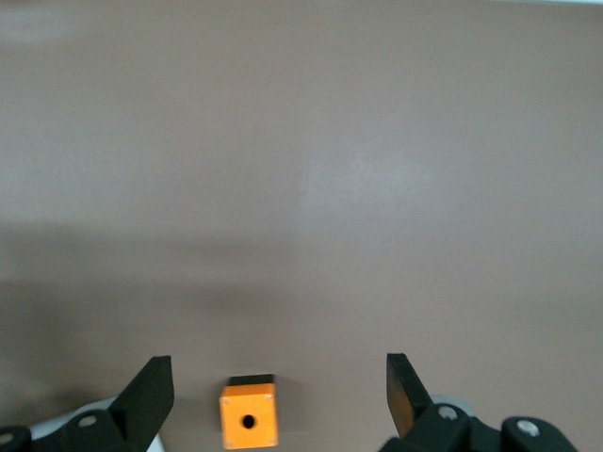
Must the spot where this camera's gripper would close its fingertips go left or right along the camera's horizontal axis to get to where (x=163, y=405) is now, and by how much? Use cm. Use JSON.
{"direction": "left", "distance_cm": 4.3}

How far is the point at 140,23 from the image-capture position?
538 mm

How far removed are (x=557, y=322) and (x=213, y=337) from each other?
1.782 ft

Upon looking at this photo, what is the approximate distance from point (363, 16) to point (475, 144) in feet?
0.842

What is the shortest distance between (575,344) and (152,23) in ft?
2.696

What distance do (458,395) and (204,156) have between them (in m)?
0.547

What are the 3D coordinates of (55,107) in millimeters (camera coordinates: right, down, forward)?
(-374, -180, 543)

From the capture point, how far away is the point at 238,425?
1.677ft

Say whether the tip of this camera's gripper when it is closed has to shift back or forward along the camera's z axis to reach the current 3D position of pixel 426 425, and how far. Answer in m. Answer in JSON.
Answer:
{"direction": "back", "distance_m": 0.064}

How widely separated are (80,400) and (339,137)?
22.81 inches

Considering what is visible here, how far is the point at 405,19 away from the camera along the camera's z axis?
541mm

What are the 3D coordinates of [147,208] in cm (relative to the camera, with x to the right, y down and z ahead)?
(-23.8, -2.9, 55.5)

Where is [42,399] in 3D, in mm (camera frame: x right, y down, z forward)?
(-412, 273, 571)

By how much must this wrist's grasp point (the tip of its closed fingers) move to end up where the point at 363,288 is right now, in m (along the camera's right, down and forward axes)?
(0.103, 0.035, 0.403)

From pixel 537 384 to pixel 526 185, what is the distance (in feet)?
1.044

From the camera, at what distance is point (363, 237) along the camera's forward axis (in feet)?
1.842

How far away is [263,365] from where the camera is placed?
57.1cm

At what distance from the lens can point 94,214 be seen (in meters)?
0.554

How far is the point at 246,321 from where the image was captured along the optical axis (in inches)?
22.32

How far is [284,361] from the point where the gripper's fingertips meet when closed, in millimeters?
435

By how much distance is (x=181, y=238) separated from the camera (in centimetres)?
55.8

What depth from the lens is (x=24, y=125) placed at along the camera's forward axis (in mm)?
544
